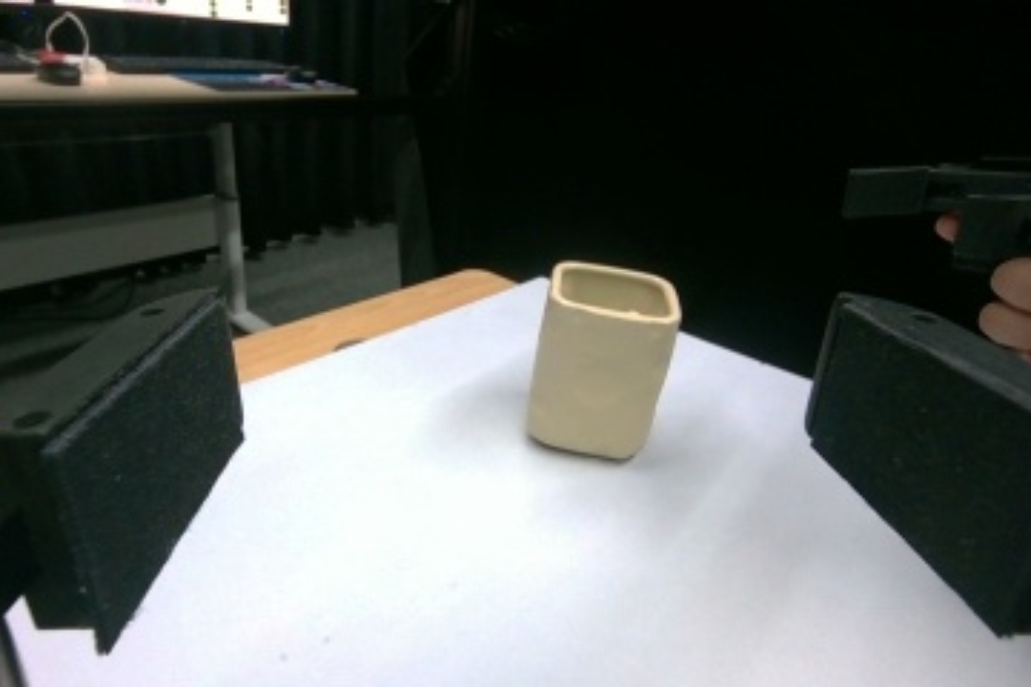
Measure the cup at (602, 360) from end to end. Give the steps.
True size ≈ 12.8 cm
Opposite edges: (584, 452), (620, 270)
Apparent size = √((620 − 584)² + (452 − 270)²) = 186 px
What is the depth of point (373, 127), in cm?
270.0
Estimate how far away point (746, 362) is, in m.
0.567
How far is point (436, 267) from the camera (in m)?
1.682
